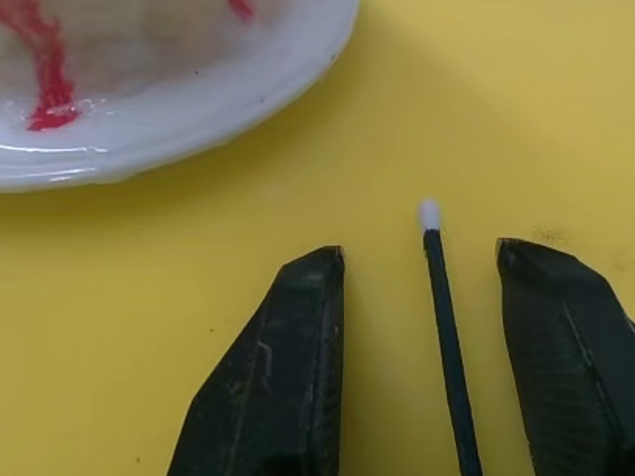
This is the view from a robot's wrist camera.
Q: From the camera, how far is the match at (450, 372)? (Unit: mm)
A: 92
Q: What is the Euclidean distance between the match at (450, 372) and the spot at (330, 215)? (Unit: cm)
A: 3.6
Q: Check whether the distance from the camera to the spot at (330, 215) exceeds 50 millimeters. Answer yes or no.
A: yes
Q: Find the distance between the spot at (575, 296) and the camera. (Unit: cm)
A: 7.6
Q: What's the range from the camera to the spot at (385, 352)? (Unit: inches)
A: 3.7
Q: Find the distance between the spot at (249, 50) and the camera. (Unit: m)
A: 0.115
